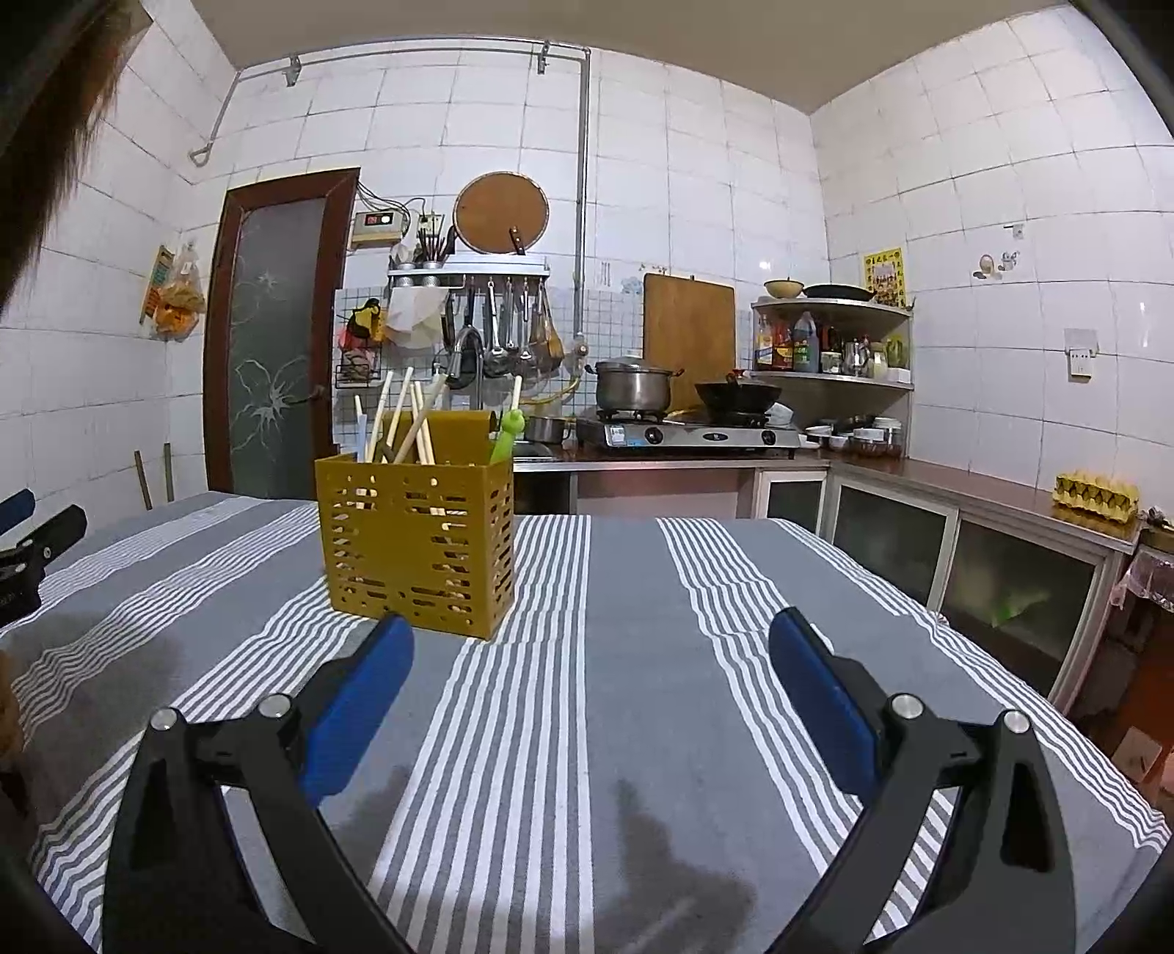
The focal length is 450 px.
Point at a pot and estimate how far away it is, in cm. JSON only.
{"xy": [635, 386], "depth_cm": 136.7}
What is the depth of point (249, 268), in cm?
129.3
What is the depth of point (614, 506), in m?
1.280
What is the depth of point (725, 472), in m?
1.357
